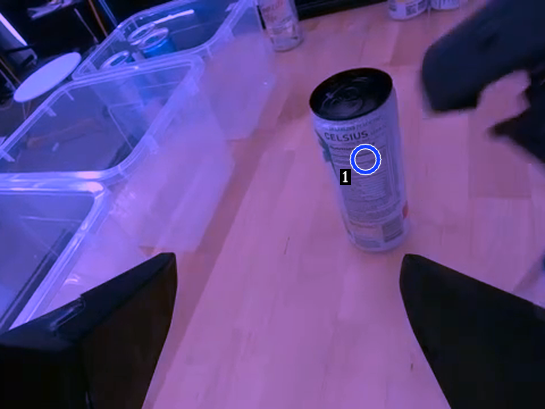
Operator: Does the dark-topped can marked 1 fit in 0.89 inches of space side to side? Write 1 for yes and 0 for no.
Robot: 0
